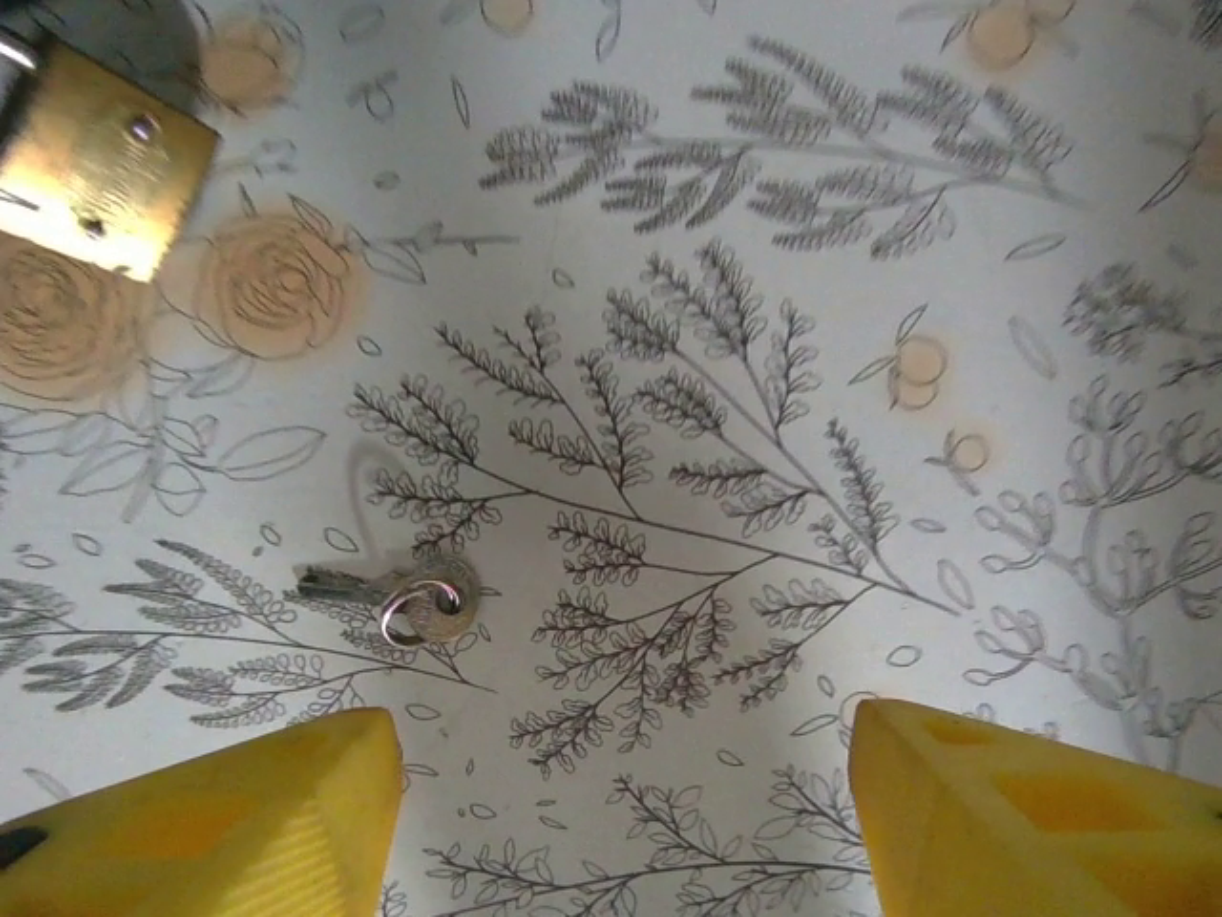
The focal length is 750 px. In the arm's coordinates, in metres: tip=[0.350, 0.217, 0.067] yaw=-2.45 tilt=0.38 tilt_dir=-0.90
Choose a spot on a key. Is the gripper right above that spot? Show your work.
Key: pixel (392, 598)
Going straight down, the gripper lands at: (620, 626)
Gap right in the picture ≈ -0.043 m
Gap up in the picture ≈ 0.007 m
Picture right, in the arm's axes = (cos(yaw), sin(yaw)) = (cos(-2.45), sin(-2.45)) = (-0.770, -0.638)
Picture up, in the arm's axes = (-sin(yaw), cos(yaw)) = (0.638, -0.770)
Move = gap right × picture right + gap up × picture up = -0.043 × (-0.770, -0.638) + 0.007 × (0.638, -0.770) = (0.038, 0.022) m
New position = tip + move = (0.350, 0.217) + (0.038, 0.022) = (0.388, 0.239) m
Distance to move = √(0.038² + 0.022²) = 0.044 m
Lined up (within 0.02 m)? 0.044 ≥ 0.02, so no
